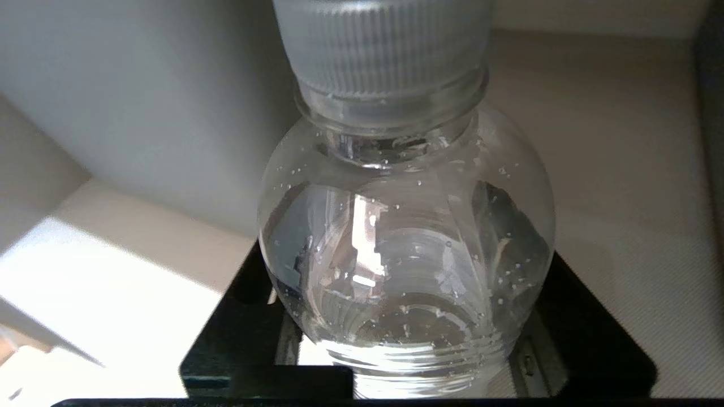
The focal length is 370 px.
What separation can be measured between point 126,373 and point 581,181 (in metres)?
0.327

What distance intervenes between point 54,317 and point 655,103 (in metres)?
0.486

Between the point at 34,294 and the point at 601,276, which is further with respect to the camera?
the point at 34,294

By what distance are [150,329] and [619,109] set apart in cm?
39.3

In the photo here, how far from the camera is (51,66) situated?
0.592ft

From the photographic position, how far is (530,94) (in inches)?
13.18

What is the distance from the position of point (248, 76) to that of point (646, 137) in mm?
294

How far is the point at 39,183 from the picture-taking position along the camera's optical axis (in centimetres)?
31.0

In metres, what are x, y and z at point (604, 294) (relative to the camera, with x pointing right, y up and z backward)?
(0.140, -0.053, -0.210)

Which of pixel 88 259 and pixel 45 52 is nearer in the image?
pixel 45 52

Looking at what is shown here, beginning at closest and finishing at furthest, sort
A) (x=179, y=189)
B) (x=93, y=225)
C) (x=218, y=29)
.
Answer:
(x=218, y=29) < (x=179, y=189) < (x=93, y=225)

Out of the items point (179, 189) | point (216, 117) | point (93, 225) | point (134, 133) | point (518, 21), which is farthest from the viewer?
point (518, 21)

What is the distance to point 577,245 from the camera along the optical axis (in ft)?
0.761

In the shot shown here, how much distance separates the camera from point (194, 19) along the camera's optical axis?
0.131m

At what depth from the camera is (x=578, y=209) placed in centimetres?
24.9

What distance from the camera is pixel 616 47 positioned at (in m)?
0.360

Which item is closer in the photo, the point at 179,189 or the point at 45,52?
the point at 45,52

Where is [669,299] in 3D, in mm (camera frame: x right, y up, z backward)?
(171, -54, -202)

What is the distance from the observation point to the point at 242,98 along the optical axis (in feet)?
0.525

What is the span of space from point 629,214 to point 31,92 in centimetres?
38.1

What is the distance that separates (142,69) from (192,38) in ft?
0.109

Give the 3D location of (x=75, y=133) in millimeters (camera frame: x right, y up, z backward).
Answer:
(-193, 46, -247)

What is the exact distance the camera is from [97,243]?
29.3 cm
